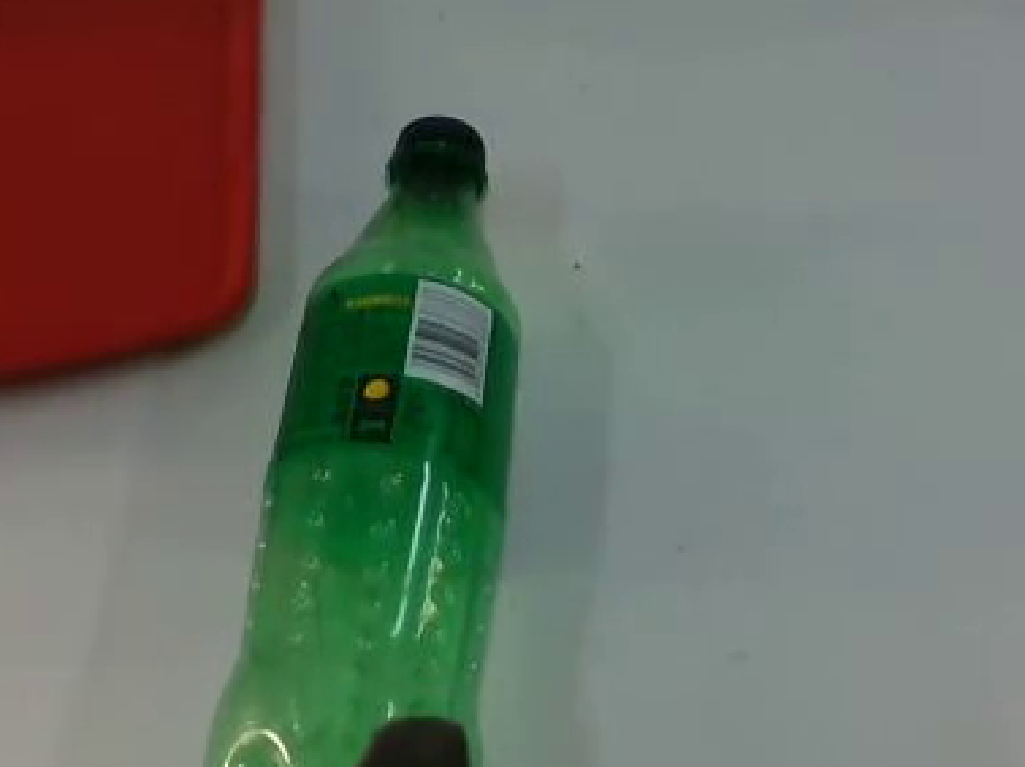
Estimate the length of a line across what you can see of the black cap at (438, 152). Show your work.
True size ≈ 2.9 cm
Edge pixels: (393, 147), (485, 159)
Size in the image = √((485 − 393)² + (159 − 147)²) = 93 px
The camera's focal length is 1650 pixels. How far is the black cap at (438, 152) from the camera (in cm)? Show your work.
Depth = focal length × true size / size in the image = 1650 × 2.9 / 93 = 51.5 cm
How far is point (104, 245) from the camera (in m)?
0.531
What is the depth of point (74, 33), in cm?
59.8
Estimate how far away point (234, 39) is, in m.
0.593
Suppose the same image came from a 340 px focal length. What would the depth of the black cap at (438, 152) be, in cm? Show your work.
Depth = focal length × true size / size in the image = 340 × 2.9 / 93 = 10.6 cm
